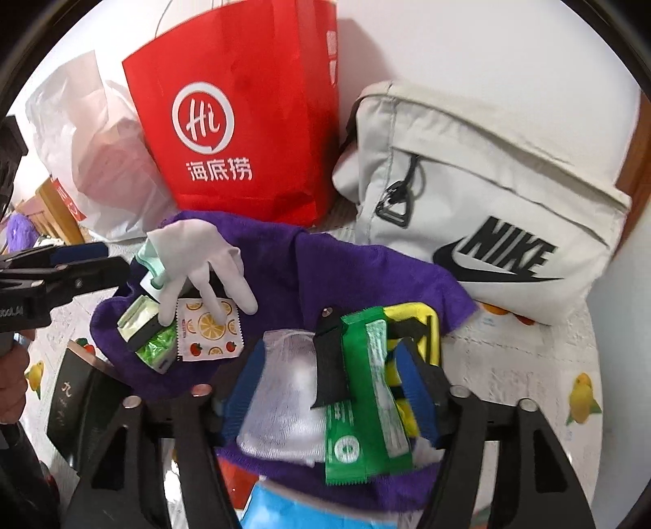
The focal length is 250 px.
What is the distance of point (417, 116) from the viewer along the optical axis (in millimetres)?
166

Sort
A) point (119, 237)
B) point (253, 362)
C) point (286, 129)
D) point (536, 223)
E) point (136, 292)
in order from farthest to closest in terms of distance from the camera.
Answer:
point (119, 237) → point (136, 292) → point (286, 129) → point (536, 223) → point (253, 362)

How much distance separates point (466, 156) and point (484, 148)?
1.9cm

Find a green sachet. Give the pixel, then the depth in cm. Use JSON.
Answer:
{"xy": [366, 391], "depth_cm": 14.5}

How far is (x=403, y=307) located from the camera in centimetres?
18.7

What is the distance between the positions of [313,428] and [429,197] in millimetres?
196

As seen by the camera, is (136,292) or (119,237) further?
(119,237)

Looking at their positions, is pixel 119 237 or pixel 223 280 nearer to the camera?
pixel 223 280

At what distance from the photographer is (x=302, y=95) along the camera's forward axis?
0.565 feet

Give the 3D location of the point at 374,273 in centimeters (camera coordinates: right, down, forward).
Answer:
(3.9, -0.3, 22.3)

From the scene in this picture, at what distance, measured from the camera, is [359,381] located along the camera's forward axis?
15.2 cm

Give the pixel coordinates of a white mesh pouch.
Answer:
[284, 399]

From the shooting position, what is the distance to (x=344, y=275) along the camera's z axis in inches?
8.93

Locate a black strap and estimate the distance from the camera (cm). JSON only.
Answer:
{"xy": [329, 366], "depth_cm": 16.8}

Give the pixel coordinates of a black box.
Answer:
(68,403)

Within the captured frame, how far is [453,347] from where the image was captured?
208mm

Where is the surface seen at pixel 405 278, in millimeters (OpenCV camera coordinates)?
(66, 2, 216)

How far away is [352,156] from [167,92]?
0.721 ft

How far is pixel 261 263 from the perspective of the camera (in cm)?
25.6

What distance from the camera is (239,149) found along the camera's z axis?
221mm

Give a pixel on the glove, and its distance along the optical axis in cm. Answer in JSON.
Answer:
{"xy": [195, 252], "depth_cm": 21.4}

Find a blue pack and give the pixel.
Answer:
(284, 513)

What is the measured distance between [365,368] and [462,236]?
13.2 centimetres
